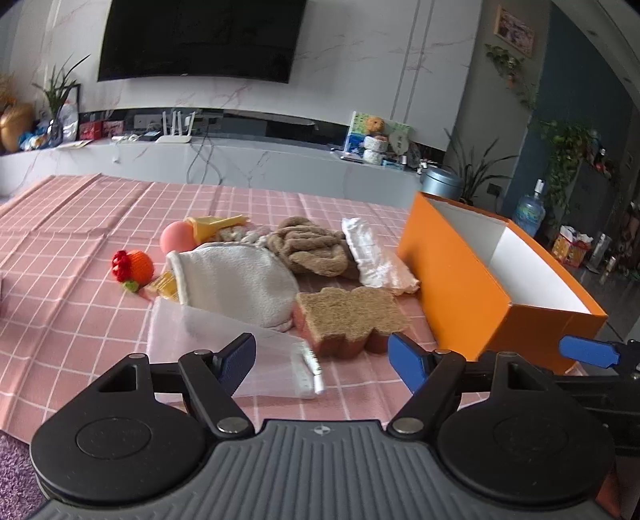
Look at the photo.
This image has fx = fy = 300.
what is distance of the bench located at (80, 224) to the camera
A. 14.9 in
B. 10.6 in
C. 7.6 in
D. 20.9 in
A
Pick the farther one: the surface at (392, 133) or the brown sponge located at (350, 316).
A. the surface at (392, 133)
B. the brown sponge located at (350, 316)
A
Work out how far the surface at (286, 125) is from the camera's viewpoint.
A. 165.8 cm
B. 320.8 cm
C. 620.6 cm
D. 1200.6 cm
A
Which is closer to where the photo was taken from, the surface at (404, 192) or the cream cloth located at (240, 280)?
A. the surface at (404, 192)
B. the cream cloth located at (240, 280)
B
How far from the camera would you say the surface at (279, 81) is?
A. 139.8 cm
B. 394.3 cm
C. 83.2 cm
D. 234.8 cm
A
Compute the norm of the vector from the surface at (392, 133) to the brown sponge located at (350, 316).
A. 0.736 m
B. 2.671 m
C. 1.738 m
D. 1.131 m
C
